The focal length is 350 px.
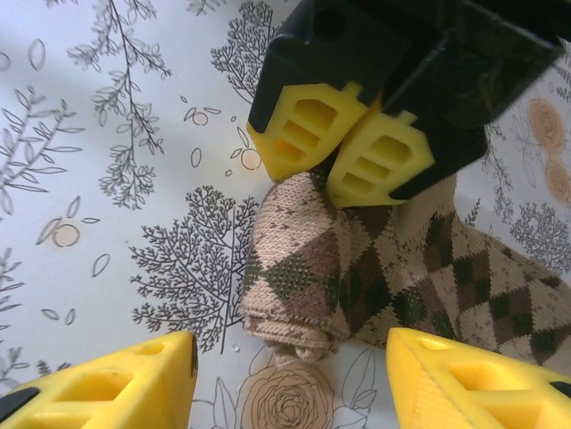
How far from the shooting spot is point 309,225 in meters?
0.114

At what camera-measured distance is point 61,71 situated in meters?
0.122

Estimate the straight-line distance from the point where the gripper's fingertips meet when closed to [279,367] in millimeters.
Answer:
46

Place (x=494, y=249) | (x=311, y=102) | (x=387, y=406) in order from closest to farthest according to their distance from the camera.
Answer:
1. (x=311, y=102)
2. (x=387, y=406)
3. (x=494, y=249)

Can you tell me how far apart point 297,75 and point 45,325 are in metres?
0.105

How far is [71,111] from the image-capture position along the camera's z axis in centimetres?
12.1

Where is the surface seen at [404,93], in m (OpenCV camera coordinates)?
(0.023, -0.024, 0.069)

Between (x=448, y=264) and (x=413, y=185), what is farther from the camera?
(x=448, y=264)

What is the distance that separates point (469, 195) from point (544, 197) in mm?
71

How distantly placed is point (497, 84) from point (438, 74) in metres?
0.010

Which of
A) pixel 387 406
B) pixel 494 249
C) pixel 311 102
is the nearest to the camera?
pixel 311 102

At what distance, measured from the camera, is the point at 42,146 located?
0.379 feet

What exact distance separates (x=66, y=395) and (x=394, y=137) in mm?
85

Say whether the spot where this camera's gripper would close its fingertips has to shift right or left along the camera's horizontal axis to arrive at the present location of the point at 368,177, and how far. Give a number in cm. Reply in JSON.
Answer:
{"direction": "right", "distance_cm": 2.2}

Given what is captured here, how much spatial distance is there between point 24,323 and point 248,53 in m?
0.132

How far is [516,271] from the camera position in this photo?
0.179 metres

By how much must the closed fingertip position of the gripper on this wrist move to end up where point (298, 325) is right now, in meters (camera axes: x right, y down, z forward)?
(0.002, -0.002, 0.012)

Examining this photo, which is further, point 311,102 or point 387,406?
point 387,406

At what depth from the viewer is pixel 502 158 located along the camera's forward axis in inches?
8.45

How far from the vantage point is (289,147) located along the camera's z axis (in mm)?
110

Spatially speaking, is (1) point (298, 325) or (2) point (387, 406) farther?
(2) point (387, 406)

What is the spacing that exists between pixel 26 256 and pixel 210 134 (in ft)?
0.247

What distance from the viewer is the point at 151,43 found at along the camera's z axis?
0.138 m

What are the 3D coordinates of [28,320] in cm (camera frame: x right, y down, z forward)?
(-7.9, 3.2, 10.4)

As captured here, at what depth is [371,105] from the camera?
3.20 inches

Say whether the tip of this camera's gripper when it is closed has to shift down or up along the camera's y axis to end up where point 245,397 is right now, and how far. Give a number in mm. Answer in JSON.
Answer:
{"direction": "down", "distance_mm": 31}

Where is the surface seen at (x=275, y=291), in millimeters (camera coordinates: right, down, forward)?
(-4, 24, 107)
